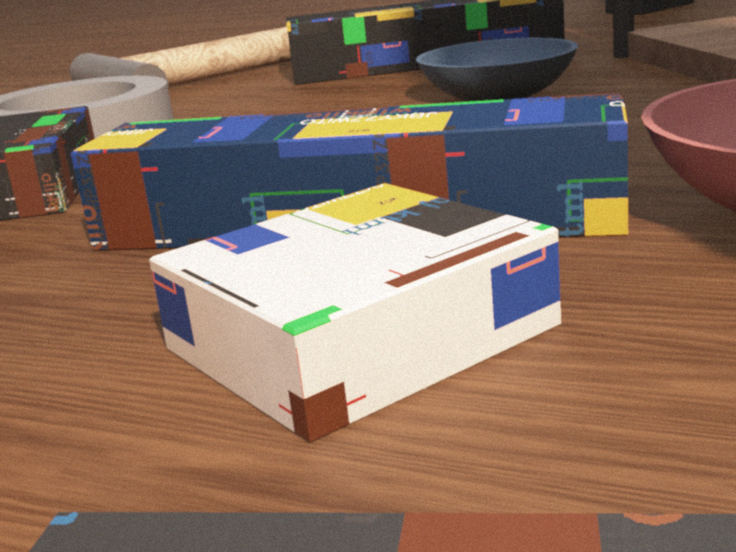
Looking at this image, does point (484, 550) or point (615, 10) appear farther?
point (615, 10)

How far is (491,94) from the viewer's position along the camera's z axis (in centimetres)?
50.2

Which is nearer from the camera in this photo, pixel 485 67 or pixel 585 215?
pixel 585 215

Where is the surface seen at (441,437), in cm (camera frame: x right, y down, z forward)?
(1.6, 3.5, 20.6)

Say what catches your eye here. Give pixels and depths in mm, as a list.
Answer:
- bowl (498, 75): 489 mm

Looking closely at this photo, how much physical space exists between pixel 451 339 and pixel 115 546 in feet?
0.382

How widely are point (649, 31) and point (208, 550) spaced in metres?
0.537

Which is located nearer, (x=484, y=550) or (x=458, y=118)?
(x=484, y=550)

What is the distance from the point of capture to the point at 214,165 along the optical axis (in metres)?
0.327

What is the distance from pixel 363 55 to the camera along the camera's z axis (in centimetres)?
62.9

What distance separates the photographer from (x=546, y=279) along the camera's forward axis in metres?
0.243

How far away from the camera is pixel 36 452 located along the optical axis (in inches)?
8.60

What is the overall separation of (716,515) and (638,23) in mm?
669

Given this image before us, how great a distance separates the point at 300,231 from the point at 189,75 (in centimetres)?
45.0

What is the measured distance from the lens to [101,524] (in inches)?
5.13

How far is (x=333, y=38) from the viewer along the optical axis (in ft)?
2.046

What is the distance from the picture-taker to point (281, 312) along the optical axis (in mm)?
209

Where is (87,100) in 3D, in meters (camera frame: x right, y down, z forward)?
(-0.169, -0.106, 0.579)
